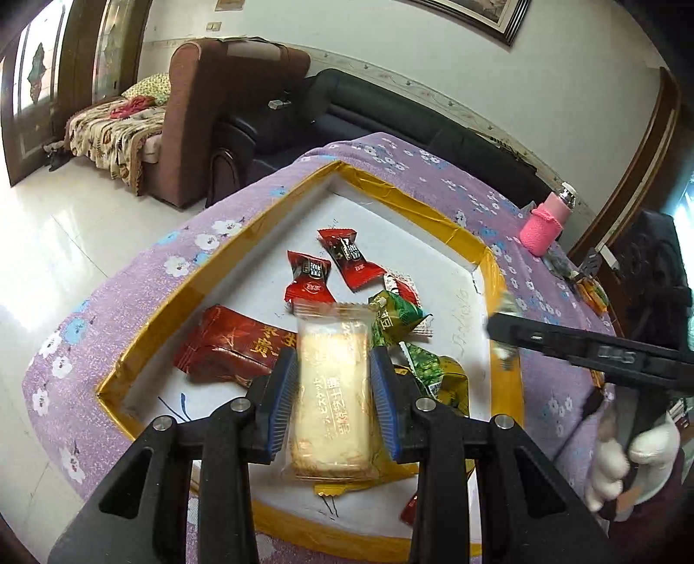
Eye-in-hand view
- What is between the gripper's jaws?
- A pale, oblong snack in a clear wrapper is between the jaws.
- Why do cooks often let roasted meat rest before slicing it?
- Resting helps the meat hold on to more of its juices when it is cut.
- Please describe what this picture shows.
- A black gripper reaches into a shallow box of wrapped snacks on a table, with a dark sofa along the wall behind it and another robotic-looking device at the right.
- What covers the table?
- The table is covered with a purple cloth that has a flower pattern.
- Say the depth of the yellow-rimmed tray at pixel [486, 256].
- roughly 28.6cm
